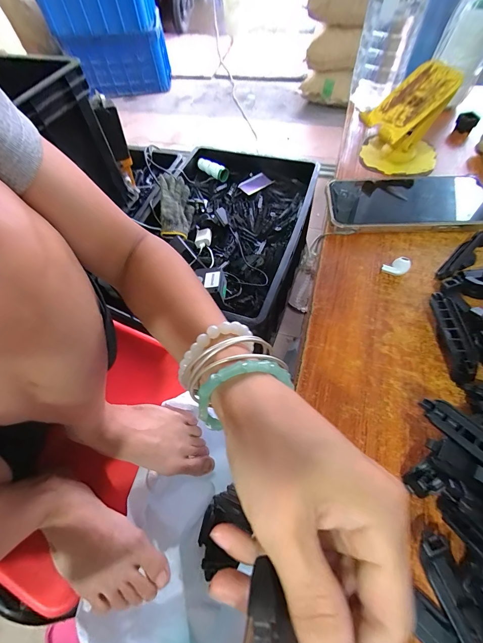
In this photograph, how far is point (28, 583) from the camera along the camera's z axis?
1.068ft

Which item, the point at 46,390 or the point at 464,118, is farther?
the point at 464,118

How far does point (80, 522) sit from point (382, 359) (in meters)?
0.359

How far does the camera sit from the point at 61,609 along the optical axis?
31.7 centimetres

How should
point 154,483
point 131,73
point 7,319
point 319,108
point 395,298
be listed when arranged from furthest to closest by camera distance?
point 131,73 > point 319,108 > point 154,483 > point 395,298 > point 7,319

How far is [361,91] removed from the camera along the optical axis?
1.477ft

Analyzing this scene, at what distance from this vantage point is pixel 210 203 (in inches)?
35.00

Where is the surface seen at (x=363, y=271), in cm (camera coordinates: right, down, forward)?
(12.0, -5.0, 29.2)

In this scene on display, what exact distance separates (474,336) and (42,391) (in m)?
0.336

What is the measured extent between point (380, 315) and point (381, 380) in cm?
6.2

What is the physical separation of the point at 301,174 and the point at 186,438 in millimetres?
806

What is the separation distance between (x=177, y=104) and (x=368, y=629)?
7.644ft

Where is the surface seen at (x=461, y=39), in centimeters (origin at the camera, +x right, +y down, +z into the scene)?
(28.5, -36.6, 38.2)

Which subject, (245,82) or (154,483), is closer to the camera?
(154,483)

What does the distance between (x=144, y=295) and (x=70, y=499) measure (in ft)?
0.885

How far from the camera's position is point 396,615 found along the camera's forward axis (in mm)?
100

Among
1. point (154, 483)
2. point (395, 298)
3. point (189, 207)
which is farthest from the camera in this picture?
point (189, 207)

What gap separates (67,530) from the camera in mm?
320

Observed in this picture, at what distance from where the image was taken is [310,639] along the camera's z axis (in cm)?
9.8

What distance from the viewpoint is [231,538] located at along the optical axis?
136 millimetres

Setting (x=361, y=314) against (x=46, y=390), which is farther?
(x=361, y=314)

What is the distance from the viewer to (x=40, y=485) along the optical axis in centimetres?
31.5

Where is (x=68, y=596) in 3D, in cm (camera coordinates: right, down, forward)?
(-18.8, 29.9, 32.1)
